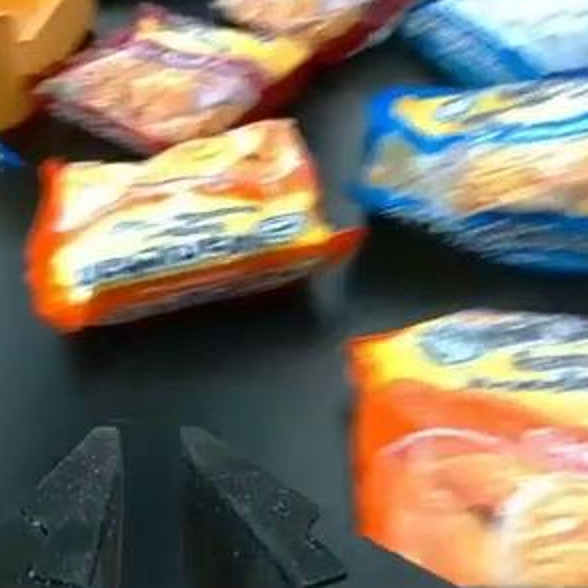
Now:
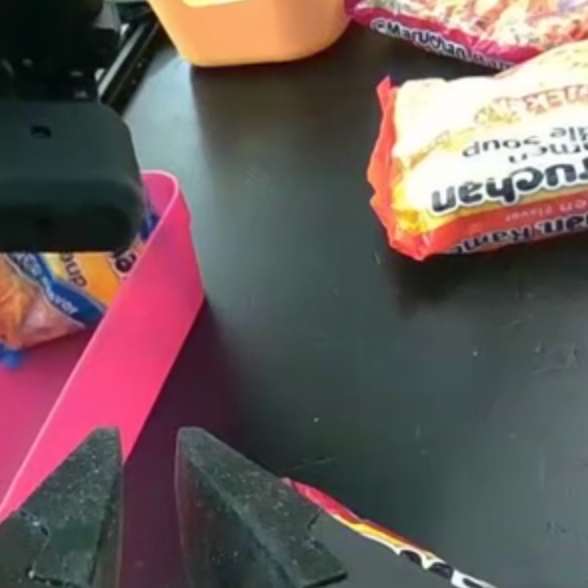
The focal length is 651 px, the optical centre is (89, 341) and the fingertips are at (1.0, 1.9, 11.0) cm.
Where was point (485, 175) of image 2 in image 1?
[123, 252]
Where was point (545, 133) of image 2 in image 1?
[168, 216]
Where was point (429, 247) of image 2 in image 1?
[81, 318]
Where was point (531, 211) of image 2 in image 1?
[156, 286]
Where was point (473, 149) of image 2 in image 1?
[115, 228]
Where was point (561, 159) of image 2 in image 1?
[178, 240]
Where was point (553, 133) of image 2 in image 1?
[174, 217]
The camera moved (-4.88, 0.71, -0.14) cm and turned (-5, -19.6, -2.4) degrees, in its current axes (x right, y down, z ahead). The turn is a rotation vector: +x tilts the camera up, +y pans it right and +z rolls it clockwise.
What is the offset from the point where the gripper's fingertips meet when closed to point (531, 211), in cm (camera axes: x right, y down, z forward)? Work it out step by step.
Match in image 1: (156, 286)
Lens distortion: small
With the camera's turn undone = (156, 286) rotated by (5, 19.6, 2.4) degrees = (406, 227)
Parallax in x = 406 − 531 = -125 px
Pixels from centre = 406 − 89 = 317 px
Depth = (focal length × move right − pixels from centre × move ahead) / parallax = (651 × (-4.88) − 317 × (-0.14)) / (-125) = (-3176.88 − (-44.38)) / (-125) = -3132.5 / (-125) = 25.1 cm
Right of the camera ≈ 17.2 cm
Down from the camera ≈ -5.1 cm
From the fingertips = (right, down, depth) − fingertips = (17.2, -5.1, 25.1) − (1.0, 1.9, 11.0) = (16.2, -7.0, 14.1) cm
Would closing now pinch that exact spot? no
